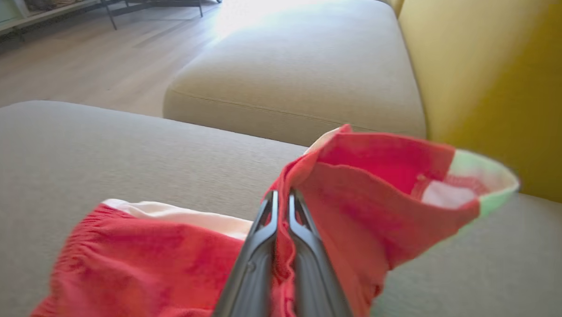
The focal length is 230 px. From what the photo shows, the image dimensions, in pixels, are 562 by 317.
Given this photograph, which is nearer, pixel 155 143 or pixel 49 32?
pixel 155 143

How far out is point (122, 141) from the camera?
298mm

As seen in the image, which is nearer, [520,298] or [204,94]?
[520,298]

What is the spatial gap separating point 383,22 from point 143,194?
0.968 m

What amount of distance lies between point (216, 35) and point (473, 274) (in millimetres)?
2038

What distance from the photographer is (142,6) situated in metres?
2.306

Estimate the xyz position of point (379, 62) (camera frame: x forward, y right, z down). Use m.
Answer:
(0.571, 0.237, -0.228)

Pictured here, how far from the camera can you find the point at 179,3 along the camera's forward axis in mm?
2435

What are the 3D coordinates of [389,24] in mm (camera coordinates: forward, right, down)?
(870, 397, -489)

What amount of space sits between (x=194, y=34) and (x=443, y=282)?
2.109m

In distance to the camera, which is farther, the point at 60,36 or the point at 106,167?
the point at 60,36

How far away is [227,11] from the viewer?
91.56 inches

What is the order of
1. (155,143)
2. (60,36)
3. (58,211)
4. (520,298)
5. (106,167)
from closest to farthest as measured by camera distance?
(520,298) → (58,211) → (106,167) → (155,143) → (60,36)

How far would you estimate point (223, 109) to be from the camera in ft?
1.529

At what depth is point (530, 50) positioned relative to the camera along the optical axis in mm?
292

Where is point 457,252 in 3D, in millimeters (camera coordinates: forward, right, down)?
(198, 158, 84)

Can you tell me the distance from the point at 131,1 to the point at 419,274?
3.268 meters

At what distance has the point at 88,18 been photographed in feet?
7.027

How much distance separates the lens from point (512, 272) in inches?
7.32

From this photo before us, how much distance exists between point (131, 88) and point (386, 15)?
1234 mm

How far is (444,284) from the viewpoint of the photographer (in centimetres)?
17.5

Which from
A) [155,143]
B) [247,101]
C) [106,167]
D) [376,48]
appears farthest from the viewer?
[376,48]

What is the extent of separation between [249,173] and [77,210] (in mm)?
172
